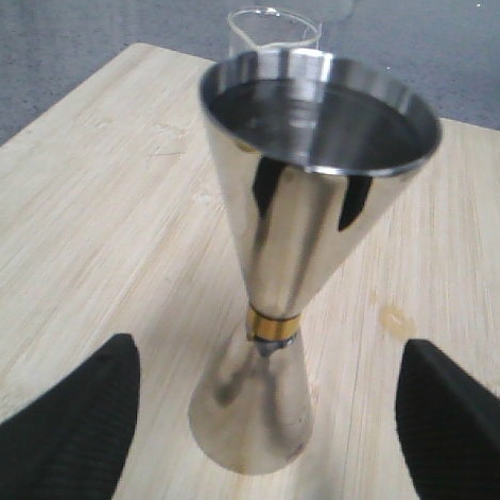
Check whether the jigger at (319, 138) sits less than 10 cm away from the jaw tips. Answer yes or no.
Yes
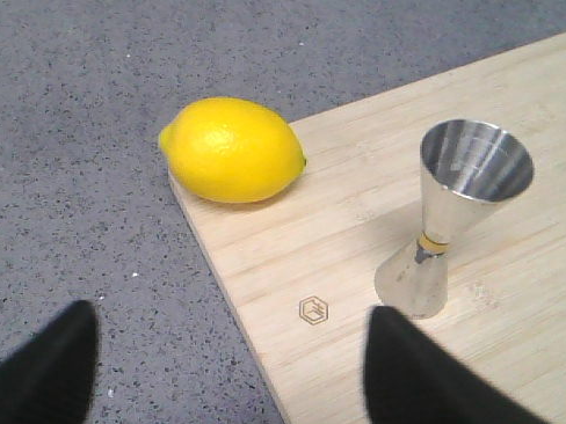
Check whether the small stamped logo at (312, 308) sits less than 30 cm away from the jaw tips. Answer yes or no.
Yes
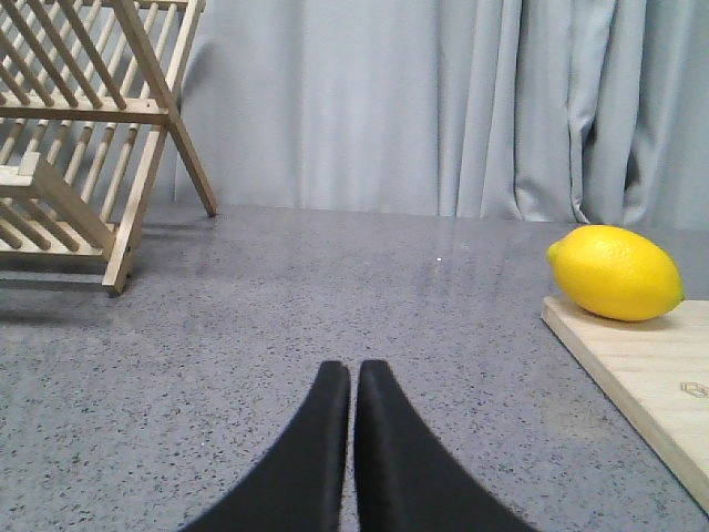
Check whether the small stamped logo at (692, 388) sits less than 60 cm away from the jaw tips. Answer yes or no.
Yes
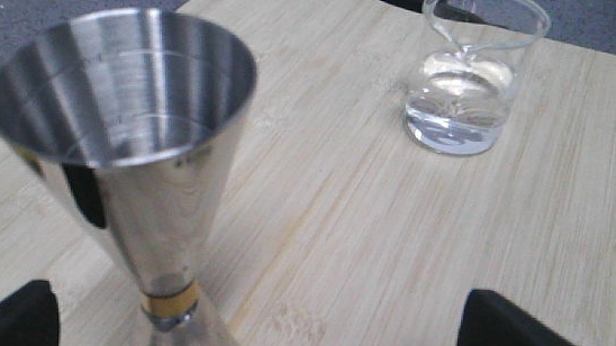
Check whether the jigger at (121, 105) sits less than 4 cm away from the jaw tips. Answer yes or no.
No
